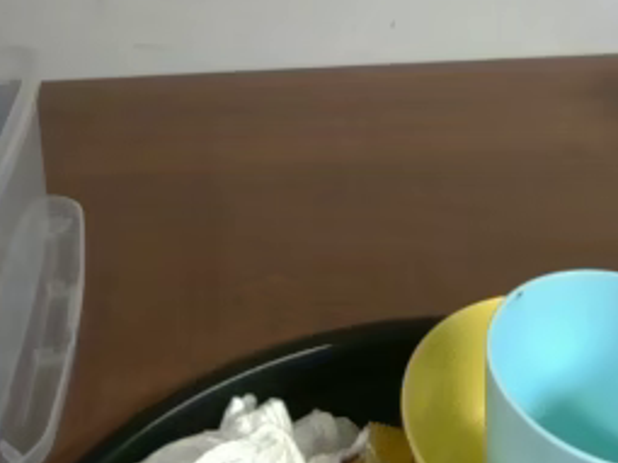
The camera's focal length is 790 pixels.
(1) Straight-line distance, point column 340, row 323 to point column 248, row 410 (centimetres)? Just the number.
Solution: 10.5
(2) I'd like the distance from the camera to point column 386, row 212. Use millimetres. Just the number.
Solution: 455
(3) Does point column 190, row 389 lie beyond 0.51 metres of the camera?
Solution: no
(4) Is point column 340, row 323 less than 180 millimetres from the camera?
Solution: no
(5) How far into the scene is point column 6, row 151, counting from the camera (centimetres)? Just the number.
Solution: 29.3
